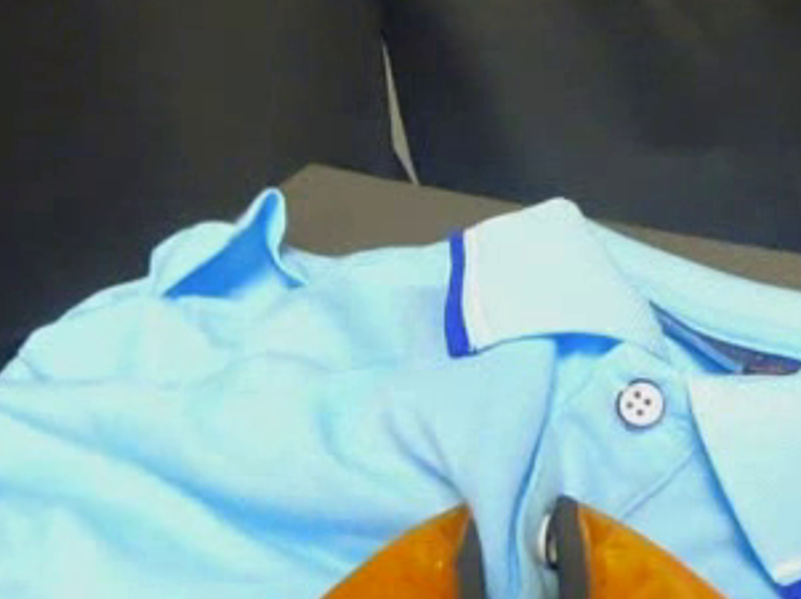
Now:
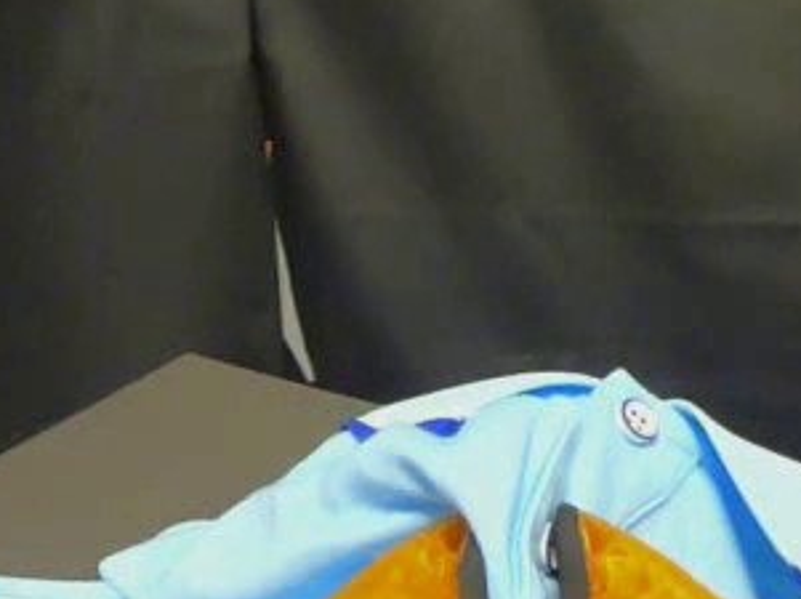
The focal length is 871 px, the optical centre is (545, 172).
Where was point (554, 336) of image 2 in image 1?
[700, 130]
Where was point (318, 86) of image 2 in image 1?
out of view
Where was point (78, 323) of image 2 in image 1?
[165, 148]
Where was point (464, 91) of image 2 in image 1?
out of view
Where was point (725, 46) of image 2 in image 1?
out of view
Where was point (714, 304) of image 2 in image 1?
out of view
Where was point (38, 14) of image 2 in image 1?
out of view
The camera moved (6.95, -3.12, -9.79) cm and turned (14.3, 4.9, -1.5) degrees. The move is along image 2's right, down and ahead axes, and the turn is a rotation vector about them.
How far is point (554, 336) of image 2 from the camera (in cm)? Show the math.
In image 1: (700, 130)
Lens distortion: too large to triangulate
Depth ≈ 92.0 cm
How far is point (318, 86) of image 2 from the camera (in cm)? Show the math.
In image 1: out of view, so can't triangulate
Depth ≈ 87.6 cm
